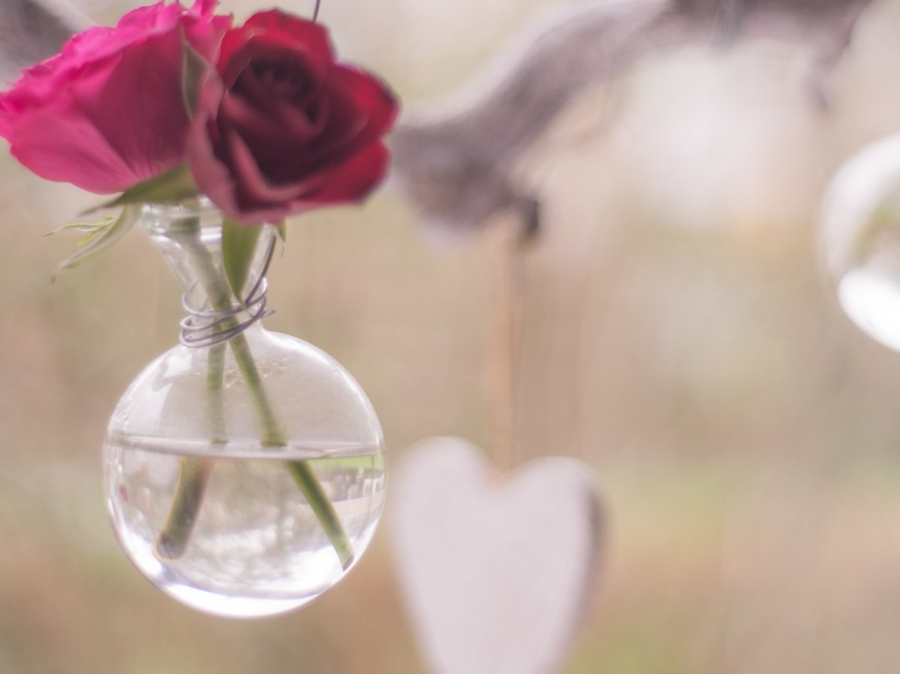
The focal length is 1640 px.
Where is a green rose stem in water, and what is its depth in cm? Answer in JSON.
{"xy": [268, 432], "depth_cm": 45.9}
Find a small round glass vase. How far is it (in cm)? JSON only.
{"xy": [238, 443], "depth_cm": 45.7}
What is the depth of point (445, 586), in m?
0.753
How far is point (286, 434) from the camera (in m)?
0.459
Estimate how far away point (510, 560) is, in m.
0.732
